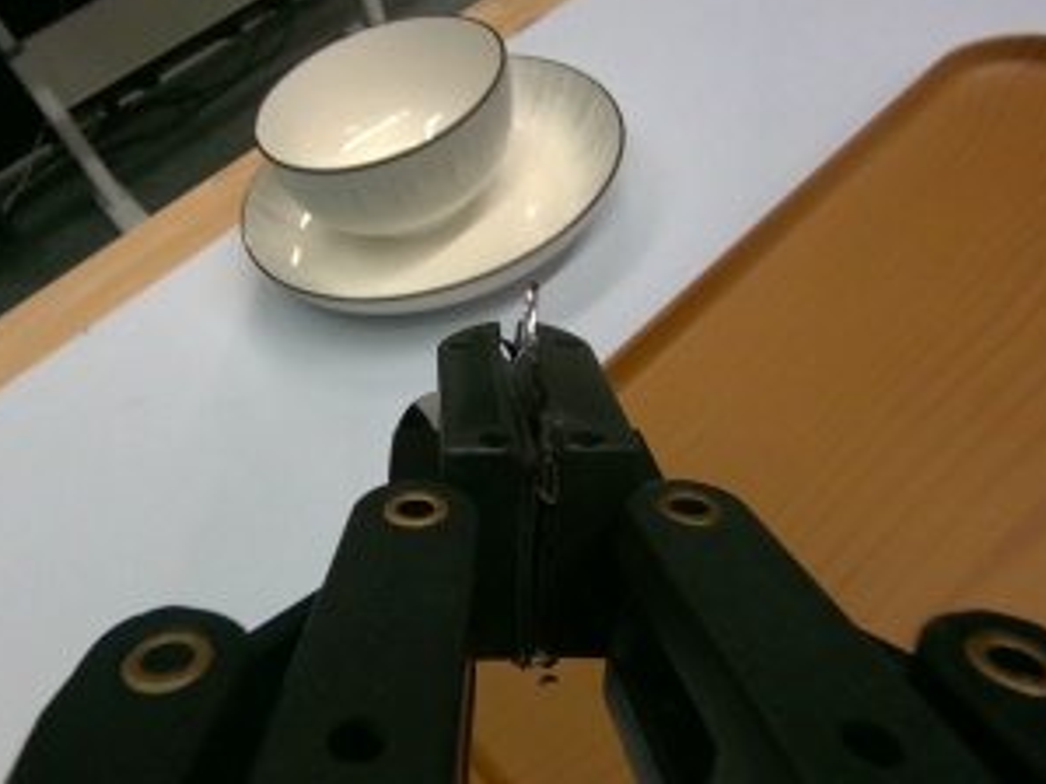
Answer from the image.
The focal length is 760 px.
What's the minimum gripper opening that fits around the bowl (cm)? A rough figure will do.
11 cm
Which sits in front relative to the camera, the bowl or the tray?
the tray
